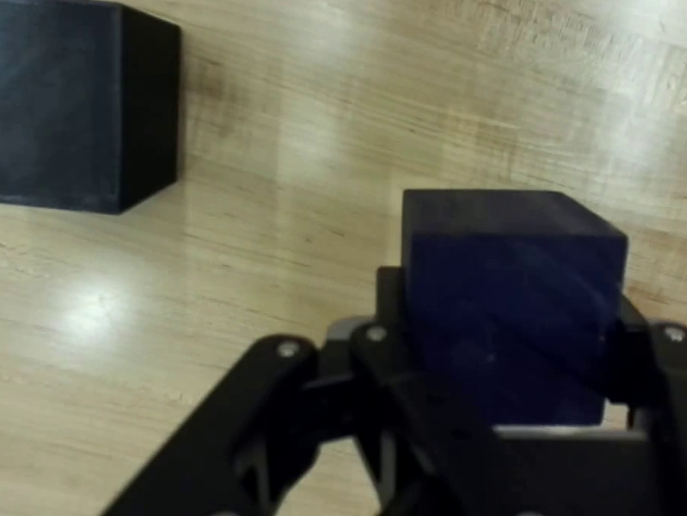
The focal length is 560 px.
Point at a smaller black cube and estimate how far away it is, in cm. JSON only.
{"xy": [511, 278], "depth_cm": 13.1}
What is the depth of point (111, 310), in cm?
26.6
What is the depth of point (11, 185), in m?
0.182
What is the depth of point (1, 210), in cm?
25.0
